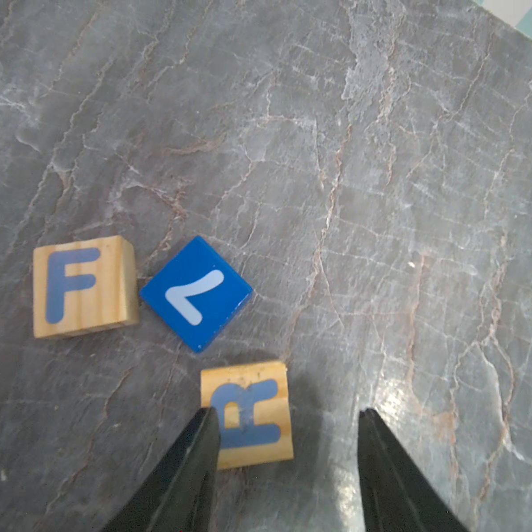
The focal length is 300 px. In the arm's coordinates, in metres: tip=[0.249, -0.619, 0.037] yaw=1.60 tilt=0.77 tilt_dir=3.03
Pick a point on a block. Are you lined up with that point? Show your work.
Block: at (84, 274)
Going straight down, the gripper lands at: (283, 422)
Error right in the image ≈ -0.071 m
Error up in the image ≈ 0.047 m
Image right, in the arm's axes = (cos(yaw), sin(yaw)) = (cos(1.60), sin(1.60)) = (-0.029, 1.000)
Image up, in the arm's axes = (-sin(yaw), cos(yaw)) = (-1.000, -0.029)
Move = error right × image right + error up × image up = -0.071 × (-0.029, 1.000) + 0.047 × (-1.000, -0.029) = (-0.045, -0.072) m
Goal = tip + move = (0.249, -0.619) + (-0.045, -0.072) = (0.204, -0.691) m
Length of the move = √((-0.045)² + (-0.072)²) = 0.085 m
Lined up (within 0.02 m)? 0.085 ≥ 0.02, so no
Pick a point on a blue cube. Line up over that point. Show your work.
Blue cube: at (197, 292)
Going straight down, the gripper lands at: (283, 422)
Error right in the image ≈ -0.032 m
Error up in the image ≈ 0.041 m
Image right, in the arm's axes = (cos(yaw), sin(yaw)) = (cos(1.60), sin(1.60)) = (-0.029, 1.000)
Image up, in the arm's axes = (-sin(yaw), cos(yaw)) = (-1.000, -0.029)
Move = error right × image right + error up × image up = -0.032 × (-0.029, 1.000) + 0.041 × (-1.000, -0.029) = (-0.040, -0.033) m
Goal = tip + move = (0.249, -0.619) + (-0.040, -0.033) = (0.209, -0.652) m
Length of the move = √((-0.040)² + (-0.033)²) = 0.052 m
Lined up to begin with (within 0.02 m)? 0.052 ≥ 0.02, so no
